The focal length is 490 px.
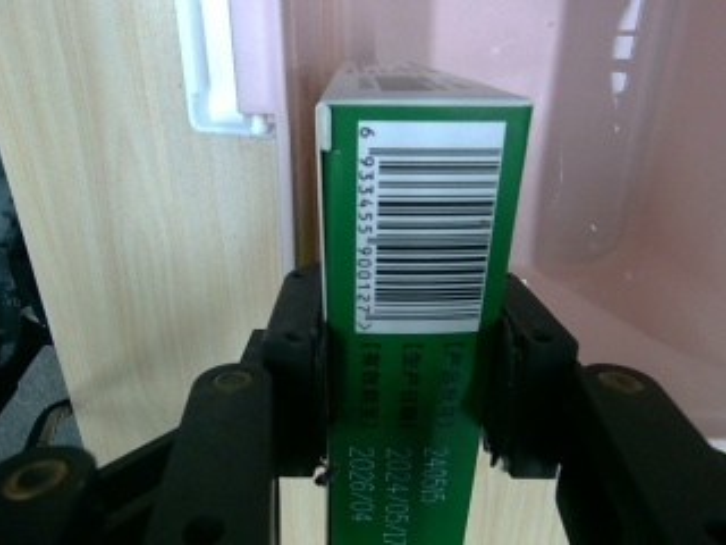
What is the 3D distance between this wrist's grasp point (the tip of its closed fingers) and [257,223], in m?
0.16

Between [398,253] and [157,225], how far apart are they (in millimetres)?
213

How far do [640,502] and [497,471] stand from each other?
0.29 meters

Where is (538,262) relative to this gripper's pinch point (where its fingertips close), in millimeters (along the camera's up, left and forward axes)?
(12, -84, 144)

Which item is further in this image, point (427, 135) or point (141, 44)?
point (141, 44)

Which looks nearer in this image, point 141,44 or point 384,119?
point 384,119

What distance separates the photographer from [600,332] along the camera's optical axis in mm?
198

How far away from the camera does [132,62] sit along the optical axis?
0.22 metres

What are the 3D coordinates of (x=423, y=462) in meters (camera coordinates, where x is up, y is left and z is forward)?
(-0.034, -0.011, 0.090)

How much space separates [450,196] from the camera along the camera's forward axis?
71mm

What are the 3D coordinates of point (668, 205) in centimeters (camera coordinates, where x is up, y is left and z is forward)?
(3.0, -13.8, 22.4)

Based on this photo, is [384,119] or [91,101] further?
[91,101]

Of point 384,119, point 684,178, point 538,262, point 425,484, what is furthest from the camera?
point 538,262

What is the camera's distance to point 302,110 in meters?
0.12

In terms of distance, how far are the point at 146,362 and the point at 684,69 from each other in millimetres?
310

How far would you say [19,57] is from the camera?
224mm

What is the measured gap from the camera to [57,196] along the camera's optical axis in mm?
249

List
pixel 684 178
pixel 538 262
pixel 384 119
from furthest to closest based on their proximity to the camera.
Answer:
pixel 538 262 > pixel 684 178 > pixel 384 119

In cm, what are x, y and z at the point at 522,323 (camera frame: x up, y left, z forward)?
(-0.8, -2.6, 8.1)

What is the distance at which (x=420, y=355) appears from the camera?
8.2 cm

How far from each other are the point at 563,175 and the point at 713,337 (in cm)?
9.8

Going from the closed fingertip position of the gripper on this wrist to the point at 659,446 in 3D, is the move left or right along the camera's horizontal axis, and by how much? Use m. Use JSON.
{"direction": "right", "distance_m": 0.029}

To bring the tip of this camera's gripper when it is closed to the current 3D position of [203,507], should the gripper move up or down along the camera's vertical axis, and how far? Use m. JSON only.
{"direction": "down", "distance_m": 0.018}

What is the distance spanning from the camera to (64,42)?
221mm

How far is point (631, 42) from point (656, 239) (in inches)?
3.49

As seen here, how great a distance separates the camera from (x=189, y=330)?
0.28 m

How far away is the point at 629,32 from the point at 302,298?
0.687 feet
